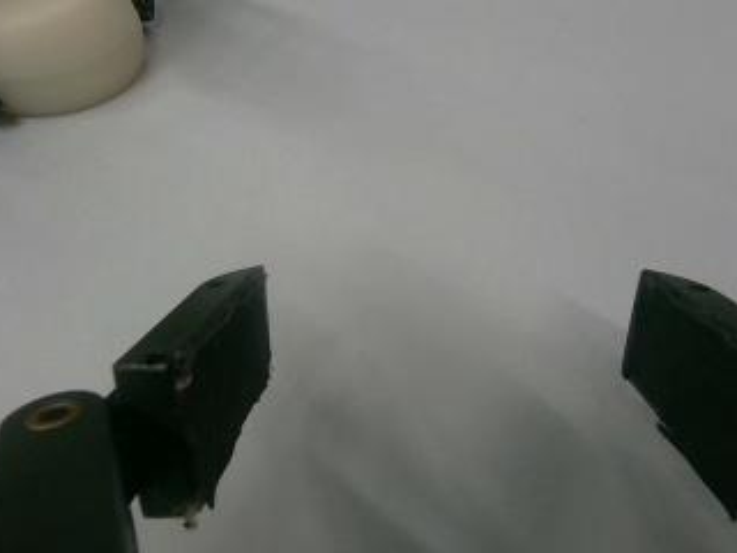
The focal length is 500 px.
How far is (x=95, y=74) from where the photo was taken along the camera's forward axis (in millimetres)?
187

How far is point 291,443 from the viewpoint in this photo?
0.394ft

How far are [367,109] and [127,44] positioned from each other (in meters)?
0.093

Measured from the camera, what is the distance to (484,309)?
141 mm

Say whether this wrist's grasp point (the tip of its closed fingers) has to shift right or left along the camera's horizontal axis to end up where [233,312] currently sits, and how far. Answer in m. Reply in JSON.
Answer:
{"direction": "left", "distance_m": 0.037}

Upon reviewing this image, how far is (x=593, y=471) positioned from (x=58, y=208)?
17.4 centimetres

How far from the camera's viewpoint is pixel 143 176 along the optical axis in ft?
0.570

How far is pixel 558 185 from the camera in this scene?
0.556 feet

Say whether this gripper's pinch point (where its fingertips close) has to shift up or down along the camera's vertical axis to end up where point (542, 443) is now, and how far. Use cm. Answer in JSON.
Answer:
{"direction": "down", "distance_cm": 3.2}

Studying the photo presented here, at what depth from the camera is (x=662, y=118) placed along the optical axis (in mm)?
191

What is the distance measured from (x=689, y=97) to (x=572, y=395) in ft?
0.497

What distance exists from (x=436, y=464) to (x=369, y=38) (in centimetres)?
18.8

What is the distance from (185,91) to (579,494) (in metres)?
0.195

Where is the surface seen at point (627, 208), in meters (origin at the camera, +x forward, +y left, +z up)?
(0.163, -0.087, 0.023)

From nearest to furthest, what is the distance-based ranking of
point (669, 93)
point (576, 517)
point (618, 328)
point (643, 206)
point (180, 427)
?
point (180, 427), point (576, 517), point (618, 328), point (643, 206), point (669, 93)

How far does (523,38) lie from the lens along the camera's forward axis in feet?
0.743

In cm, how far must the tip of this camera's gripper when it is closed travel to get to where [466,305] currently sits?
3.3

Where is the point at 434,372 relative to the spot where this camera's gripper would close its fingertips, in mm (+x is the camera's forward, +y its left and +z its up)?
(18, -2, -16)

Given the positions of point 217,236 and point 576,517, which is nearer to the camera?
point 576,517

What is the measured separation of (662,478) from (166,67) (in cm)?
22.7

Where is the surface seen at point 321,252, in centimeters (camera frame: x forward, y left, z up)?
(15.4, 1.4, 0.7)

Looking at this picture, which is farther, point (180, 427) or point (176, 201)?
point (176, 201)

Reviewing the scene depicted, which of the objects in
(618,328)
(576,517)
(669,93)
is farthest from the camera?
(669,93)

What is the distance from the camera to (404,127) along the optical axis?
0.619 ft

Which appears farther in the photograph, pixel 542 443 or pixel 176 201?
pixel 176 201

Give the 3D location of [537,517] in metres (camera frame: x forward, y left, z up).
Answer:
(0.109, -0.038, -0.054)

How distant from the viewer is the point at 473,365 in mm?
131
